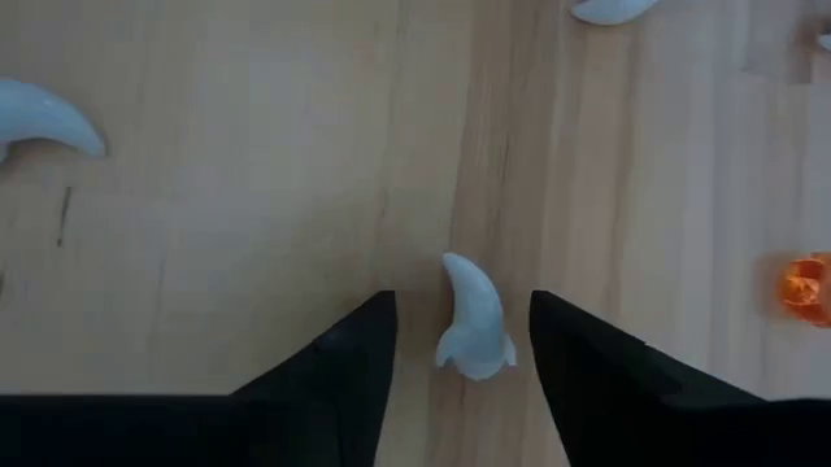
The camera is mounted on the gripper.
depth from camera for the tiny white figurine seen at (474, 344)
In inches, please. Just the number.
4
